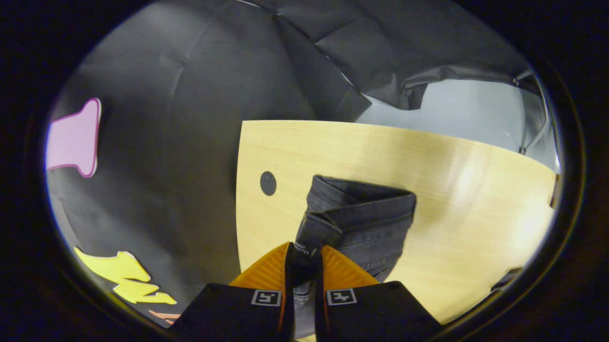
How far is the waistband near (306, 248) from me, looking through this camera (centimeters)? 11.6 cm
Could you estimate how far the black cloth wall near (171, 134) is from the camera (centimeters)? 28.6 cm
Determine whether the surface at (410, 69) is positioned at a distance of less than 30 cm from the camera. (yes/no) no
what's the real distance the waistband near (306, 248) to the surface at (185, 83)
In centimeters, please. 41.8 cm
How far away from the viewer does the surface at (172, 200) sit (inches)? 12.1 in
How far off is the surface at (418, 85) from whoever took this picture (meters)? 0.668 m
